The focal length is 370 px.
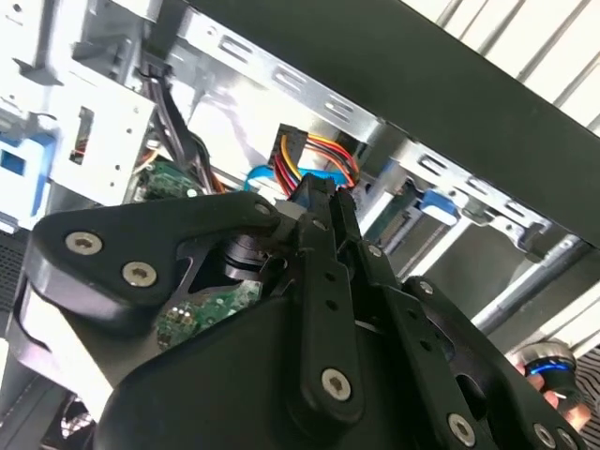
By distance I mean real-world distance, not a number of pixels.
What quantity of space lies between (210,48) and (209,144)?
0.203 m

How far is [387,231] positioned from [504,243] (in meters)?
0.081

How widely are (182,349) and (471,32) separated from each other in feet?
1.038

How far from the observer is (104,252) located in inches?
2.87

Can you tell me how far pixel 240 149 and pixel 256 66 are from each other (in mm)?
200

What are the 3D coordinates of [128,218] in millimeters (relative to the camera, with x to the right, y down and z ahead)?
(-39, -1, 85)

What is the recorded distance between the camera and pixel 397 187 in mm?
186

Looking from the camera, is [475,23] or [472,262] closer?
[472,262]

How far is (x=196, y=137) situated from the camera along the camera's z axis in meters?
0.270

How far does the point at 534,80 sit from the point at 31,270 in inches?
14.10

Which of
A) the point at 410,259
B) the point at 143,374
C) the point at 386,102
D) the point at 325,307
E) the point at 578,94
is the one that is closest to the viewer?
the point at 143,374

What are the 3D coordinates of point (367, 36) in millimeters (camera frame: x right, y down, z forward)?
(24, -65, 130)

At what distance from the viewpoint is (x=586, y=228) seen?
0.530 ft

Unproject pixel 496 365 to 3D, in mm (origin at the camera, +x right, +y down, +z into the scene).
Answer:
(53, 38, 99)

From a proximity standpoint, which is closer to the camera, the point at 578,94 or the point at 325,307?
the point at 325,307

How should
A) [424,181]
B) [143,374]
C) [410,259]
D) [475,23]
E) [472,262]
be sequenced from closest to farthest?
[143,374] → [424,181] → [410,259] → [472,262] → [475,23]

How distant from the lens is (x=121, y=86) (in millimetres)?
153

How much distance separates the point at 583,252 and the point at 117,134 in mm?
218

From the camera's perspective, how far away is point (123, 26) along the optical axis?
0.529 feet

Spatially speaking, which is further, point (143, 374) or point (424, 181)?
point (424, 181)

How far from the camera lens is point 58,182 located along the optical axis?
176 millimetres

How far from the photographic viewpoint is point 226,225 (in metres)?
0.101

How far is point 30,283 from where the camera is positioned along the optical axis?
2.75 inches
